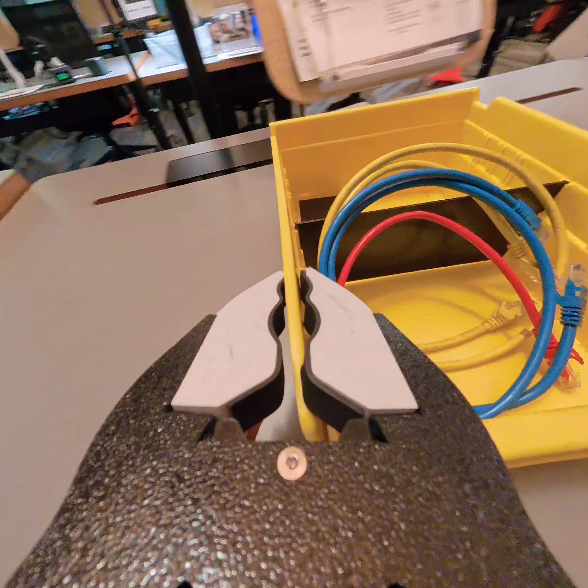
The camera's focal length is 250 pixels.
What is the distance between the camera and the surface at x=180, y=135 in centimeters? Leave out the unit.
240.3
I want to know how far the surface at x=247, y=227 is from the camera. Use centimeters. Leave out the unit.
31.9
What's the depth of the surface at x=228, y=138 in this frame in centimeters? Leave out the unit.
52.2
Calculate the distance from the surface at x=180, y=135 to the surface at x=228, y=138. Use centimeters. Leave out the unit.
243.8
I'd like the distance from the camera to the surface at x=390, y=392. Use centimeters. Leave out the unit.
6.7
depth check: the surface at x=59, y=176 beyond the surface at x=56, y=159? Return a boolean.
false
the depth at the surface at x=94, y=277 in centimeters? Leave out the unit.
29.2
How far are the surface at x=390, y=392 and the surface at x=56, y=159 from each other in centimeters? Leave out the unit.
388.5
